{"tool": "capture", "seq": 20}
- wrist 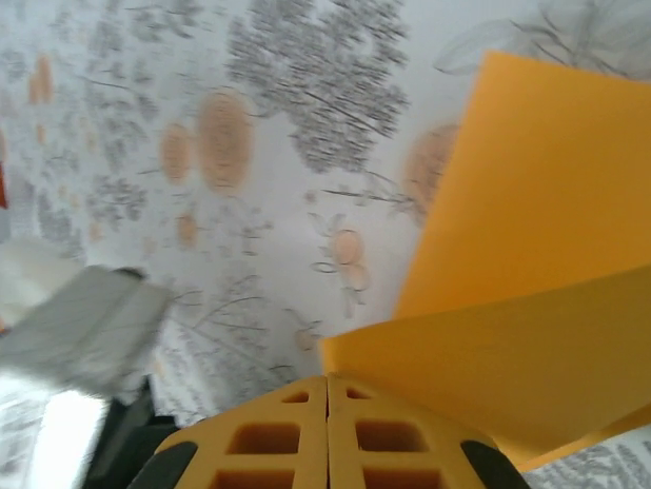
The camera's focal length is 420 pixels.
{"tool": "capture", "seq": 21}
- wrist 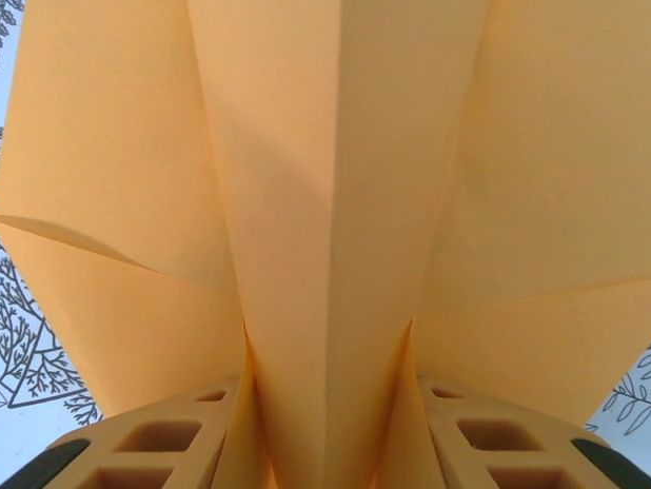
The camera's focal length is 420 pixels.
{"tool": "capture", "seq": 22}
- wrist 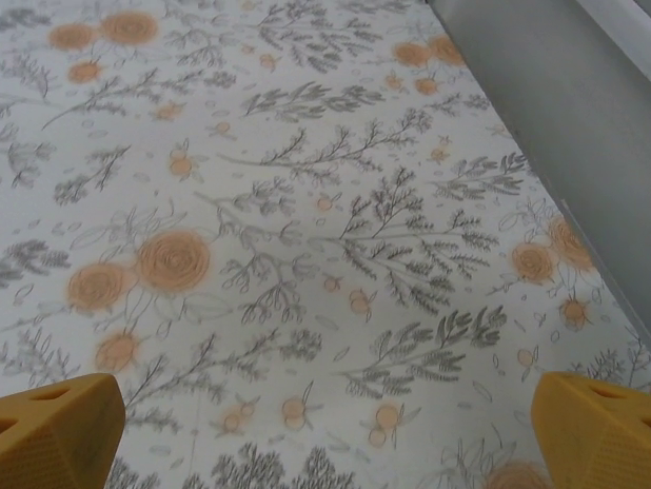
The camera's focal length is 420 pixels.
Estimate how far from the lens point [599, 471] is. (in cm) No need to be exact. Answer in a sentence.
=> Point [599, 471] is at a depth of 7 centimeters.
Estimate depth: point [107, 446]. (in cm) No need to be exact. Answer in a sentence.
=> In camera coordinates, point [107, 446] has a depth of 9 centimeters.
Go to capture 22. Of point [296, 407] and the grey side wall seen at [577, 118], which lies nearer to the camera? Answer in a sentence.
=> Comparing how far point [296, 407] and the grey side wall seen at [577, 118] are from the camera, the nearer is point [296, 407].
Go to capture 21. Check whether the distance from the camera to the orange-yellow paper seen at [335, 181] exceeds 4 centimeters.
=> Yes.
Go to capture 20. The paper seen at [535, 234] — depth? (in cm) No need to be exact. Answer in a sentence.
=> Judging by eye, the paper seen at [535, 234] is 9 centimeters from the camera.
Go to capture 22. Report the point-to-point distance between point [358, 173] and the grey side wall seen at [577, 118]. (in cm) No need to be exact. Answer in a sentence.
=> Measured in 3D, the distance from point [358, 173] to the grey side wall seen at [577, 118] is 20 centimeters.
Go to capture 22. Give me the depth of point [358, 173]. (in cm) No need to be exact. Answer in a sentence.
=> Point [358, 173] lies at roughly 28 centimeters from the camera.
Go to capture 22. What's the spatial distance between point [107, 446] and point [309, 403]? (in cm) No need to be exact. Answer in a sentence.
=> The direct distance between point [107, 446] and point [309, 403] works out to 13 centimeters.
